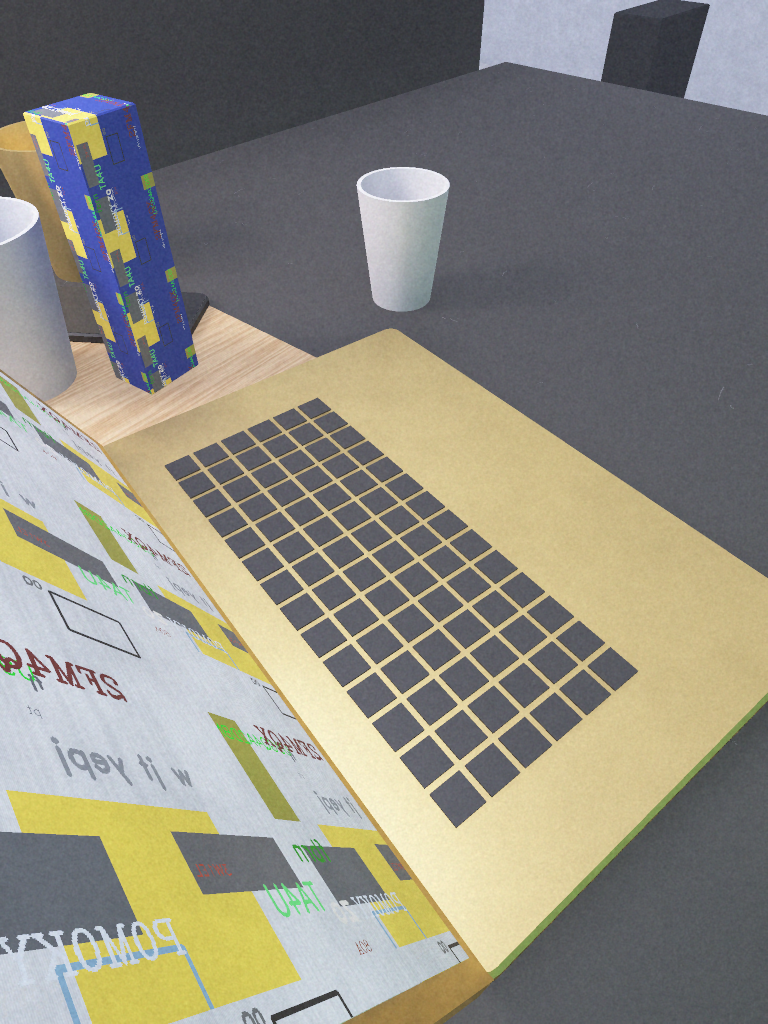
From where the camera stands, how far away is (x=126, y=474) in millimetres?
397

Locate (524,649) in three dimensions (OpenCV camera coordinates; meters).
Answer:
(0.066, 0.064, 0.310)

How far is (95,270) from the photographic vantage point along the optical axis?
16.35 inches

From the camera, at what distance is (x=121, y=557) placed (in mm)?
258

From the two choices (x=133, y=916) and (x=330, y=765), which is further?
(x=330, y=765)

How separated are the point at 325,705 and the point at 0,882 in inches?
8.08

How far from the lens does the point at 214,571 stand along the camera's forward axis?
345mm

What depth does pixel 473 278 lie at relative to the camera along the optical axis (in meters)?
0.591

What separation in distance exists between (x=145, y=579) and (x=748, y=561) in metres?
0.311

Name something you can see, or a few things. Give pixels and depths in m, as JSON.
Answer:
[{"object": "cup", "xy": [402, 233], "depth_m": 0.497}]

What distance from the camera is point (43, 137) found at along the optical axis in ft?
1.196

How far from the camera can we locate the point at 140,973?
0.099 m

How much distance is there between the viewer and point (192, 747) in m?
0.175

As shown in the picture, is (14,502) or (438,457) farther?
(438,457)

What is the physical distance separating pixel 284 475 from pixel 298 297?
0.787ft

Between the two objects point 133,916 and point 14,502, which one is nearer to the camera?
point 133,916

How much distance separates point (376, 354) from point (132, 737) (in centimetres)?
37.5

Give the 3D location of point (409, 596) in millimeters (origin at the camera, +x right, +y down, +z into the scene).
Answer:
(13, 42, 333)
